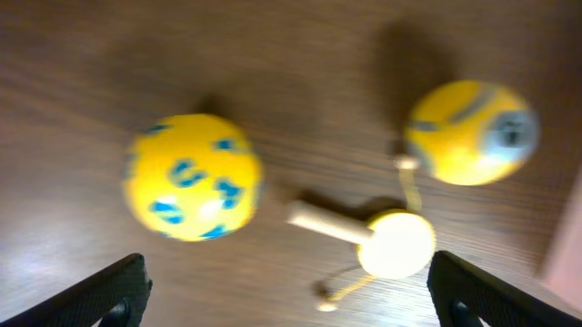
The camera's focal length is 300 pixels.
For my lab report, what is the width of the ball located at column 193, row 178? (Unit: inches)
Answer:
roughly 2.5 inches
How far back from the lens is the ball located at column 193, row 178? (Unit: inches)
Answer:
It's about 4.9 inches away.
